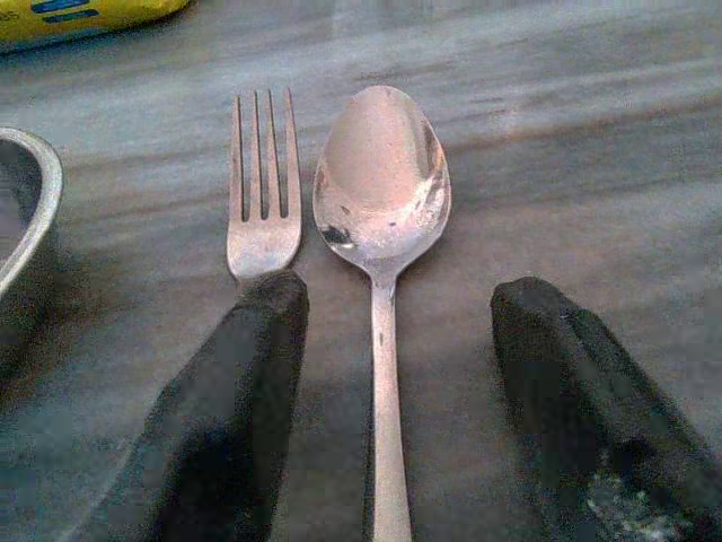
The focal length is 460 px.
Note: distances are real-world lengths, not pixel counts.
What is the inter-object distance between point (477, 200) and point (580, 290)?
42 millimetres

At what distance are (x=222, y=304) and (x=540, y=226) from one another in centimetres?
9.1

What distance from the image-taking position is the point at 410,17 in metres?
0.260

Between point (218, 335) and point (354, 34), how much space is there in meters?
0.229

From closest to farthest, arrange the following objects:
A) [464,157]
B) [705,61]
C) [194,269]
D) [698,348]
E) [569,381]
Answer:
[569,381], [698,348], [194,269], [464,157], [705,61]

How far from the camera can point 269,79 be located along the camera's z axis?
8.80 inches

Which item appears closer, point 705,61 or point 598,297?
point 598,297

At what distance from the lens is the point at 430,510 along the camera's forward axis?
84mm

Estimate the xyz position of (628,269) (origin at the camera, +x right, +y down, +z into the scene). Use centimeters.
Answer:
(6.8, 0.1, 11.5)

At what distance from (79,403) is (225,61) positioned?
0.204m

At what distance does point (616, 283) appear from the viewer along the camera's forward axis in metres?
0.113

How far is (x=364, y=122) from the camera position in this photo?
0.430ft

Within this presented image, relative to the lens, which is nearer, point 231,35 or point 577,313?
point 577,313

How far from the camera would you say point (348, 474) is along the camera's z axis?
0.292ft

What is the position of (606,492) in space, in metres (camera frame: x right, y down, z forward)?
(0.033, 0.030, 0.061)

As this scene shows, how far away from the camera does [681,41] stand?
0.196 meters

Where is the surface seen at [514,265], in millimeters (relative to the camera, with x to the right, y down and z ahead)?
(41, 0, 121)

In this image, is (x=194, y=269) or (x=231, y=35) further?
(x=231, y=35)

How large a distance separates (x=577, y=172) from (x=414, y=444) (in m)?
0.102

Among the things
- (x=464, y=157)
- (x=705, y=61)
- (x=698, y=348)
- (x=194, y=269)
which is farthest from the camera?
(x=705, y=61)

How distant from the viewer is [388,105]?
0.132 metres

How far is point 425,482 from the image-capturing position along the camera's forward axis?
87mm

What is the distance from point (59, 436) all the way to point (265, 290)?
59 mm
